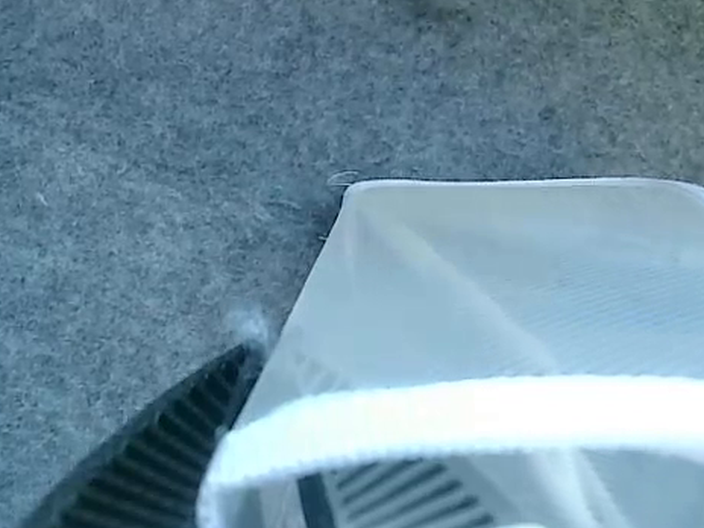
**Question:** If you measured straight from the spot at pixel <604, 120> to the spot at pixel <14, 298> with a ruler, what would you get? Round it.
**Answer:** about 10 in

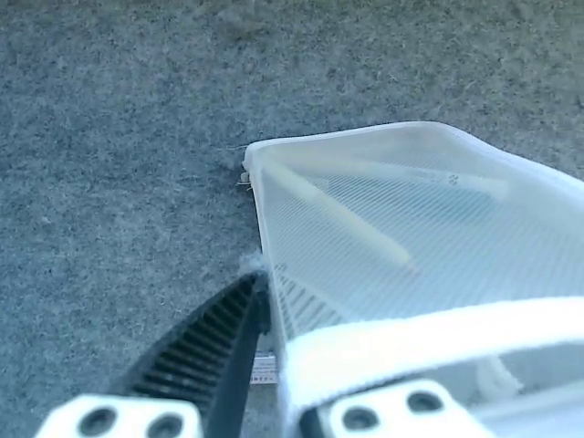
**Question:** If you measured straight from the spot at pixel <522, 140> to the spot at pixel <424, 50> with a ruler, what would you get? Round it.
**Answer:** about 3 in

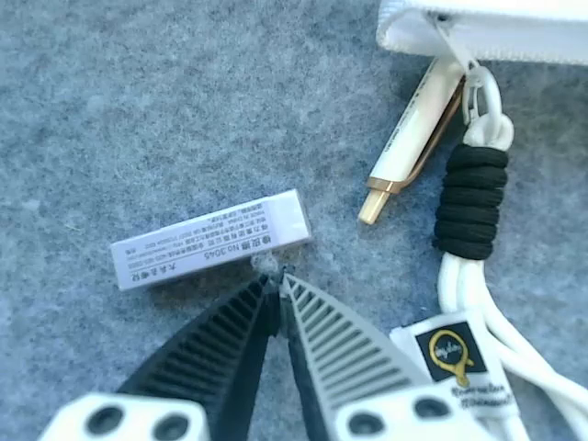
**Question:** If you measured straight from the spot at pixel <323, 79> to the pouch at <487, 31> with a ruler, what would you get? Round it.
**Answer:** about 2 in

